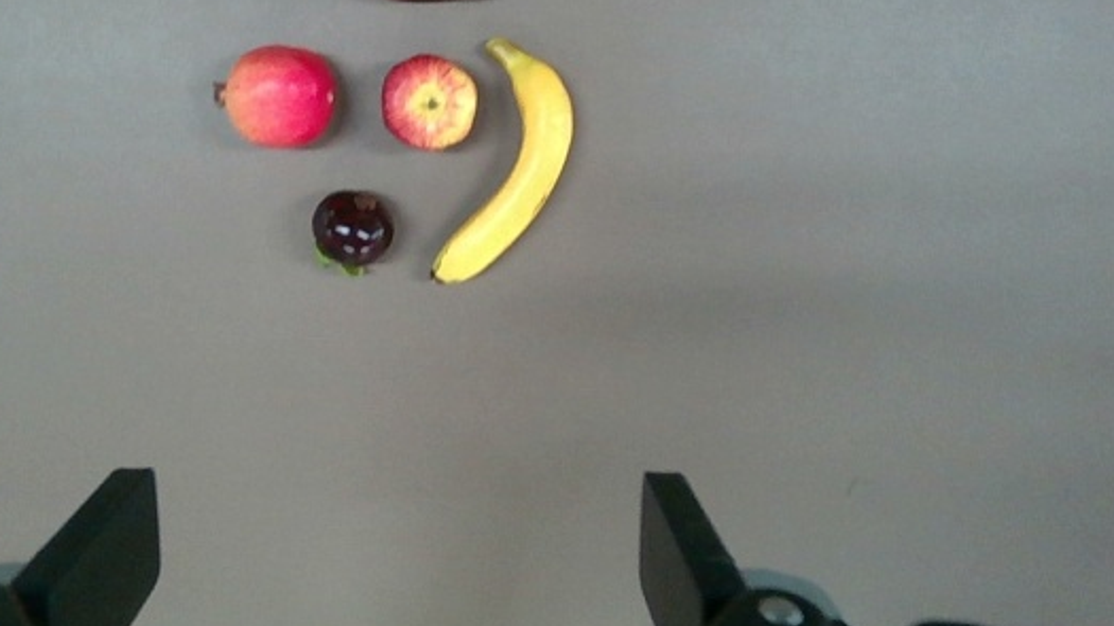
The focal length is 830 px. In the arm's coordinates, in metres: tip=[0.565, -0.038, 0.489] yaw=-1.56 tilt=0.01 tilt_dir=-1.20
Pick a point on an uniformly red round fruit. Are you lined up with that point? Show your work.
Uniformly red round fruit: at (281, 90)
Going straight down, the gripper lands at: (432, 230)
Error right in the picture ≈ -0.101 m
Error up in the picture ≈ 0.109 m
Picture right, in the arm's axes = (cos(yaw), sin(yaw)) = (cos(-1.56), sin(-1.56)) = (0.011, -1.000)
Picture up, in the arm's axes = (-sin(yaw), cos(yaw)) = (1.000, 0.011)
Move = error right × picture right + error up × picture up = -0.101 × (0.011, -1.000) + 0.109 × (1.000, 0.011) = (0.108, 0.102) m
Target = tip + move = (0.565, -0.038) + (0.108, 0.102) = (0.673, 0.064) m
Distance to move = √(0.108² + 0.102²) = 0.149 m
Lined up (within 0.02 m)? 0.149 ≥ 0.02, so no
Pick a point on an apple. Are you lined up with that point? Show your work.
Apple: at (427, 90)
Going straight down, the gripper lands at: (432, 230)
Error right in the picture ≈ 0.000 m
Error up in the picture ≈ 0.108 m
Picture right, in the arm's axes = (cos(yaw), sin(yaw)) = (cos(-1.56), sin(-1.56)) = (0.011, -1.000)
Picture up, in the arm's axes = (-sin(yaw), cos(yaw)) = (1.000, 0.011)
Move = error right × picture right + error up × picture up = 0.000 × (0.011, -1.000) + 0.108 × (1.000, 0.011) = (0.108, 0.001) m
Target = tip + move = (0.565, -0.038) + (0.108, 0.001) = (0.673, -0.037) m
Distance to move = √(0.108² + 0.001²) = 0.108 m
Lined up (within 0.02 m)? 0.108 ≥ 0.02, so no
